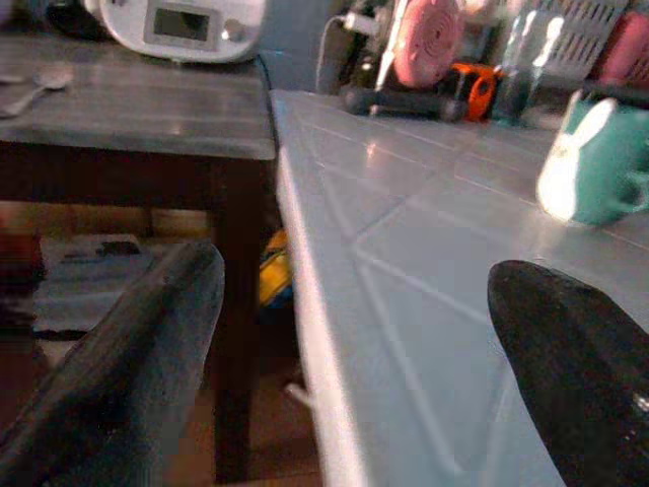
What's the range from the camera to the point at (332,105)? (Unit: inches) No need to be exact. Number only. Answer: 26
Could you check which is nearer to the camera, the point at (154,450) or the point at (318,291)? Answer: point at (154,450)
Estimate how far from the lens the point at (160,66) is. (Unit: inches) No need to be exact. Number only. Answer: 28
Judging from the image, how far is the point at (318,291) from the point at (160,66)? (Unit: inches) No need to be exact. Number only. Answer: 25
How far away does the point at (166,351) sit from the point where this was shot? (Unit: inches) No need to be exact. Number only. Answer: 3
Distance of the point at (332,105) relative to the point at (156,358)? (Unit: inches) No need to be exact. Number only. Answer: 25
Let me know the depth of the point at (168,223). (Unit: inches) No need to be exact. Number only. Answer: 39
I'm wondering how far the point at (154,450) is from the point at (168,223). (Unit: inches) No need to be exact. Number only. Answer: 39
